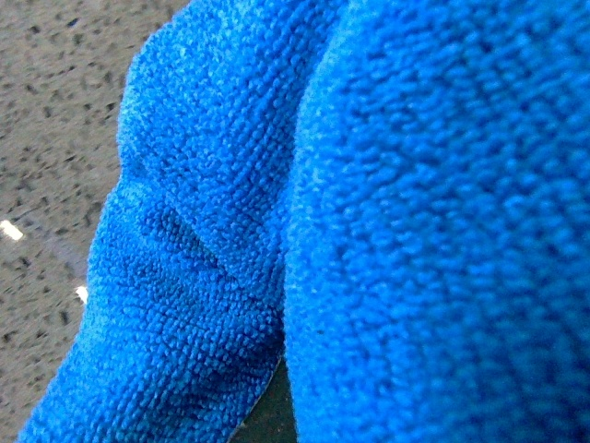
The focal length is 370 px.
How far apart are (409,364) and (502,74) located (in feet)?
0.17

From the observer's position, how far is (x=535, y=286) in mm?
61

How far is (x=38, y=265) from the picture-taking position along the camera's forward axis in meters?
0.10

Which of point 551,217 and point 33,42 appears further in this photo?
point 33,42

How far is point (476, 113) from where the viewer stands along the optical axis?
64 mm

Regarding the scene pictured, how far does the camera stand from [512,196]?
0.06 m

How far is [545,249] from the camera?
61 millimetres

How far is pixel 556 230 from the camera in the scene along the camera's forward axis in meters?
0.06

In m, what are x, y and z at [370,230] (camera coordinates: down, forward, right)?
(0.001, 0.066, 0.014)

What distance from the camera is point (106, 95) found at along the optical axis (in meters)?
0.10

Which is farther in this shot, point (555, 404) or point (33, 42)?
point (33, 42)

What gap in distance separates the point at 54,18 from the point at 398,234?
101mm

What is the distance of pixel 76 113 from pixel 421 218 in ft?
0.30

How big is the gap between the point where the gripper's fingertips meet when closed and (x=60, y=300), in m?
0.08

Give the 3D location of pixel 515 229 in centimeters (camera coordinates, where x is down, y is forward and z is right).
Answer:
(0.1, 6.2, 3.8)

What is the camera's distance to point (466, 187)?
6.4cm

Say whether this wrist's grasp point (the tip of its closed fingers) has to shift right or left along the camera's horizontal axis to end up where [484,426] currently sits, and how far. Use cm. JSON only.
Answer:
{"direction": "right", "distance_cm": 2.5}

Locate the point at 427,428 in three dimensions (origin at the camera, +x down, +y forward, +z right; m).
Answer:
(0.036, 0.065, 0.024)

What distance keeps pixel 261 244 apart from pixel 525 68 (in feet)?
0.18

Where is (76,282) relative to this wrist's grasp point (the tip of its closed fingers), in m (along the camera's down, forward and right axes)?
(-0.006, 0.004, -0.071)

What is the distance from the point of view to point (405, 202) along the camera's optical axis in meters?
0.07

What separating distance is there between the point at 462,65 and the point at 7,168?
0.11 meters

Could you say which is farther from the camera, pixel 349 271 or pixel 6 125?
pixel 6 125

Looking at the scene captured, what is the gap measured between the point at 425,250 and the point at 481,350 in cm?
2.0
